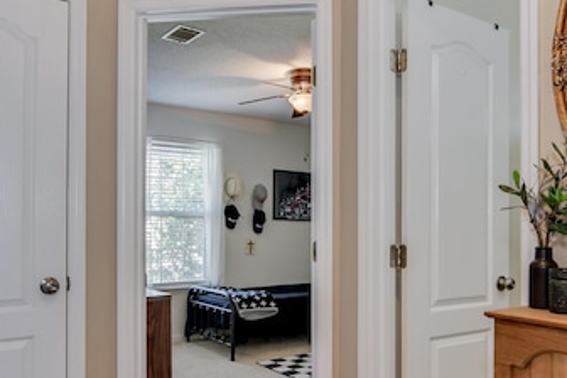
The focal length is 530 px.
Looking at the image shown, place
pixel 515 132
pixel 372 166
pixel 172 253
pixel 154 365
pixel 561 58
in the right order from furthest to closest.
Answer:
pixel 172 253
pixel 154 365
pixel 515 132
pixel 372 166
pixel 561 58

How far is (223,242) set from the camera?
609 centimetres

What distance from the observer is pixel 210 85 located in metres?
5.13

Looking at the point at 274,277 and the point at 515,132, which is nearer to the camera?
the point at 515,132

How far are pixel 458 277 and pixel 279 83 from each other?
10.9 feet

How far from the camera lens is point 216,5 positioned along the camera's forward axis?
2322mm

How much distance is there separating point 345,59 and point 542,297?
1.30m

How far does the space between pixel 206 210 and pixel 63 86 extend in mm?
3861

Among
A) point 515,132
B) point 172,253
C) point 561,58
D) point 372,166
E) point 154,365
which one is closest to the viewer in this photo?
point 561,58

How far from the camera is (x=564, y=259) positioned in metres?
1.28

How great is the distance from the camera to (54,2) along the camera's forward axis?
2316 millimetres

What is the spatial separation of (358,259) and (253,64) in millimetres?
2841

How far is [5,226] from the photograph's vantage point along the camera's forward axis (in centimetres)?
218

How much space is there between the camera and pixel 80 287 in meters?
2.26

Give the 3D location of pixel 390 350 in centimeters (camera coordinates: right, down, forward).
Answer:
(42, 62, 197)

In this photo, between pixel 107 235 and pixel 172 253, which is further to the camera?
pixel 172 253

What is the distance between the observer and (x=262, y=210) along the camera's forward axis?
6.48m

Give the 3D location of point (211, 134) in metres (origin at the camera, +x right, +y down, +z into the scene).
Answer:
(-0.78, -0.61, 6.18)

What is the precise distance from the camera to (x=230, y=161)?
247 inches

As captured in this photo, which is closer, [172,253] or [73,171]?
[73,171]

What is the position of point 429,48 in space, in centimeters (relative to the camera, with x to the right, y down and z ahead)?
(59, -56, 211)

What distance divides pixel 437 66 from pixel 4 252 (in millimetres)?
1856

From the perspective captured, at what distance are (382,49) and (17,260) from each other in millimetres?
1638
